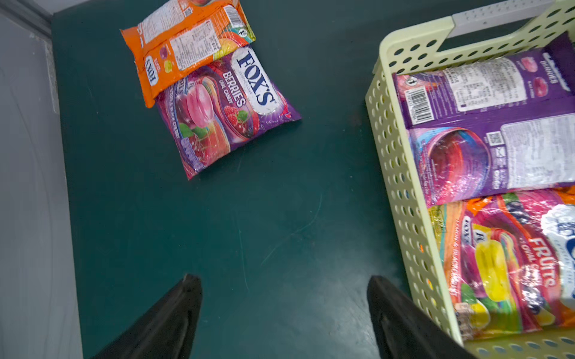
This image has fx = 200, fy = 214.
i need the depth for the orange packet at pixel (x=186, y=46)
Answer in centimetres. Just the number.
25.5
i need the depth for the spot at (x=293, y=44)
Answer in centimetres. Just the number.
27.0
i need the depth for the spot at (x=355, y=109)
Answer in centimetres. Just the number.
25.1
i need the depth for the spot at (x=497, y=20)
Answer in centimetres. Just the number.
17.1
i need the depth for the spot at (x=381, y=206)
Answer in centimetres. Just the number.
23.5
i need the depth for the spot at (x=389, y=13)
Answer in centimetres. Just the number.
25.8
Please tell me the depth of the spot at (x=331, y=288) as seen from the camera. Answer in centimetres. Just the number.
23.1
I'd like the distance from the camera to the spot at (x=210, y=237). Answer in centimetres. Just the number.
25.4
